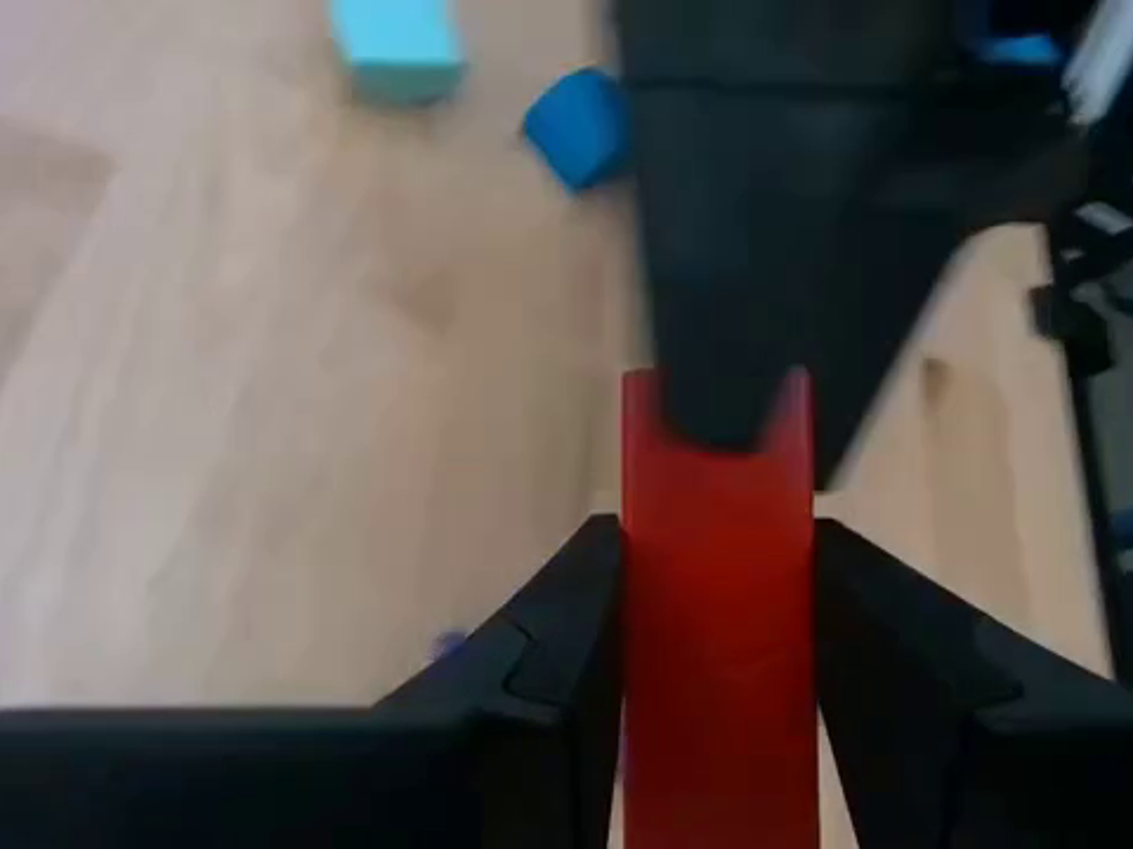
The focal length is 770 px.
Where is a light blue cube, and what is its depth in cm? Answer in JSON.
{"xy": [395, 34], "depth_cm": 23.2}
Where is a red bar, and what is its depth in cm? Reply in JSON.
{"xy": [721, 727], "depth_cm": 9.1}
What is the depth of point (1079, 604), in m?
0.30
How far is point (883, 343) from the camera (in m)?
0.12
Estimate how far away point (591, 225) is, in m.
0.26
